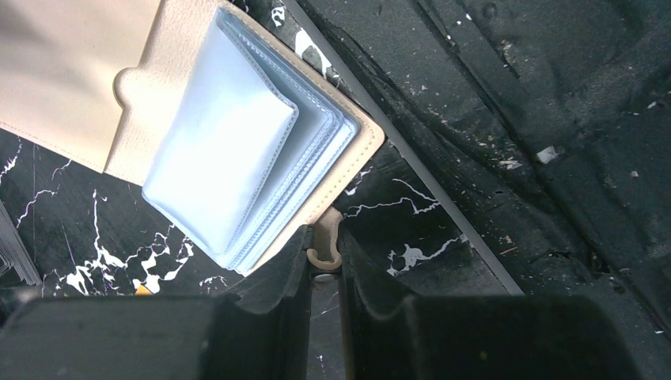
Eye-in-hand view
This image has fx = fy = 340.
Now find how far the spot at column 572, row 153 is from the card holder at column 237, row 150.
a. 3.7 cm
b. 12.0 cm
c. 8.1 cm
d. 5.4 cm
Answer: b. 12.0 cm
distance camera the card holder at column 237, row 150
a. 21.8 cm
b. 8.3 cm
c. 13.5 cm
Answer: c. 13.5 cm
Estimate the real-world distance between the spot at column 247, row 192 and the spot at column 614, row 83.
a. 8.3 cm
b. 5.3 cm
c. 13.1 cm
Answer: c. 13.1 cm
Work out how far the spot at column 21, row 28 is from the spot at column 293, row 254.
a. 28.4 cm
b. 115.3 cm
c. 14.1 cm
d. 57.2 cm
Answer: c. 14.1 cm
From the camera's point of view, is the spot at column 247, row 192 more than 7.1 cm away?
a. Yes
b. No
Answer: a. Yes
